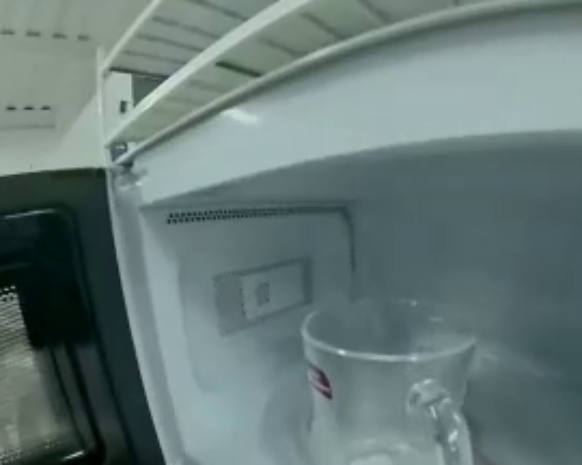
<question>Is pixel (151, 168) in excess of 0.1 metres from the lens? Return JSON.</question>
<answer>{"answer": true}</answer>
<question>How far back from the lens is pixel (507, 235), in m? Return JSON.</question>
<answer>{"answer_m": 0.282}</answer>
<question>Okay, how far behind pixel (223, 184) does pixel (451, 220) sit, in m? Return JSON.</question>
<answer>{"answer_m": 0.178}</answer>
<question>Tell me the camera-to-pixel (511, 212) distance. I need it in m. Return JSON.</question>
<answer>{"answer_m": 0.278}</answer>
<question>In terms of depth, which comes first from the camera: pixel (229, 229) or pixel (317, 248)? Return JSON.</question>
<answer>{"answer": "pixel (229, 229)"}</answer>
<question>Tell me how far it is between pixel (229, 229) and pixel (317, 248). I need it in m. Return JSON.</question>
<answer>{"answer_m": 0.134}</answer>
